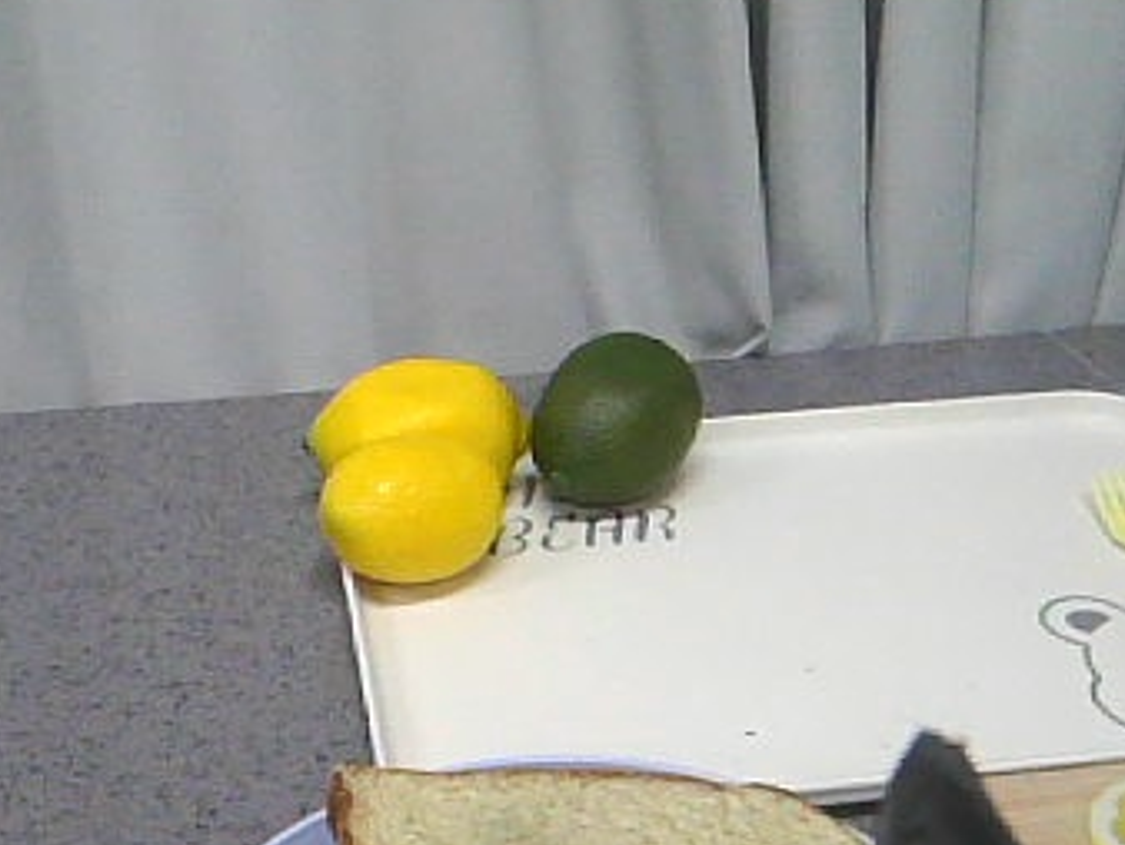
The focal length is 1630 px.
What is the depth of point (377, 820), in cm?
42.5
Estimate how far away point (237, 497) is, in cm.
70.9
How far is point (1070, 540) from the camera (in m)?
0.659
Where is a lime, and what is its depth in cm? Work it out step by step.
Pixel: (620, 410)
Opposite edges: (576, 501), (656, 340)
Span in the image = √((656 - 576)² + (501 - 340)²) = 180 px
Real span ≈ 7.5 cm
Distance from the camera = focal length × real span / span in the image = 1630 × 7.5 / 180 = 67.9 cm
